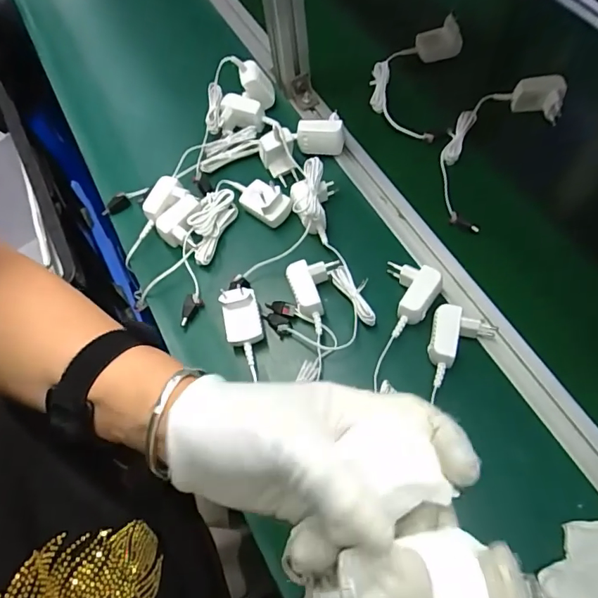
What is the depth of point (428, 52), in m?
0.632
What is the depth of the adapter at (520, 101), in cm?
59.6
